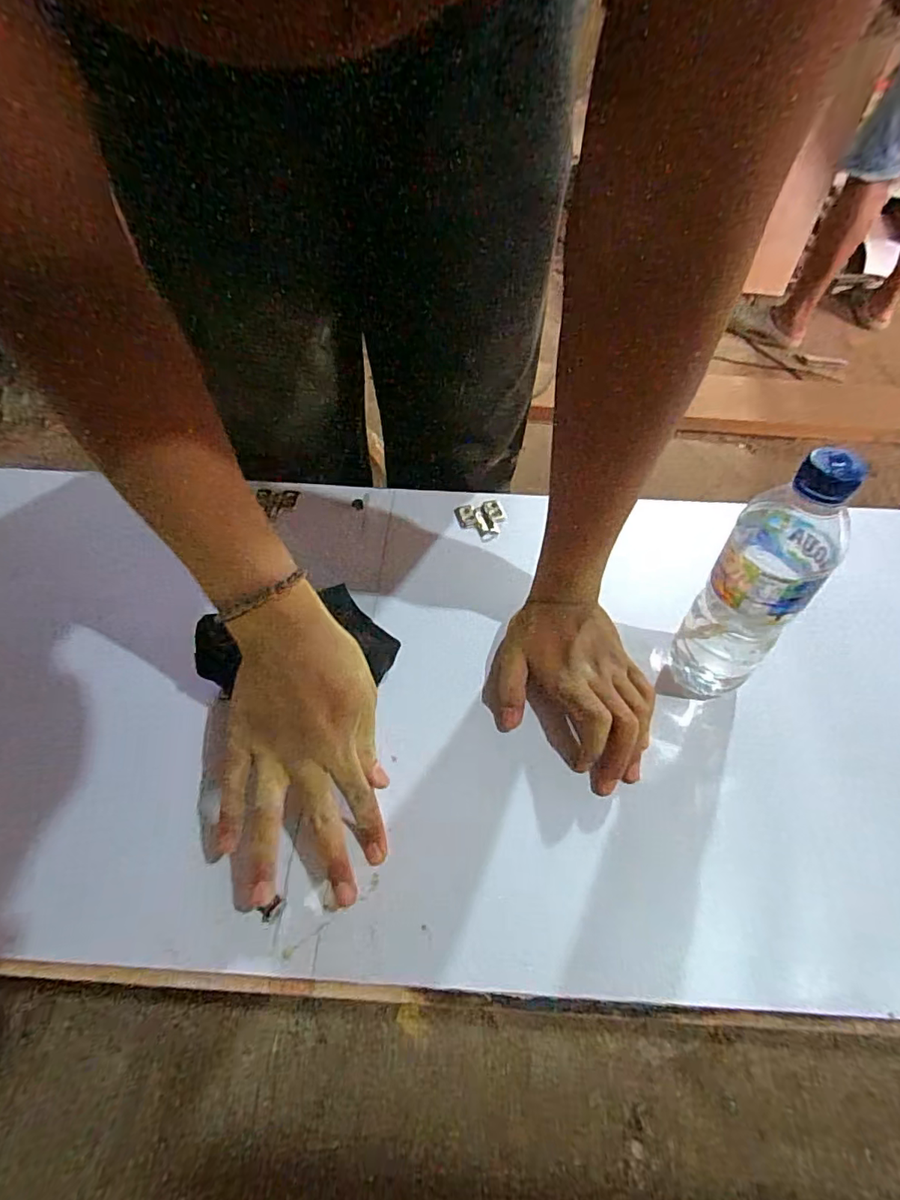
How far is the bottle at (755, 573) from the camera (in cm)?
40.1
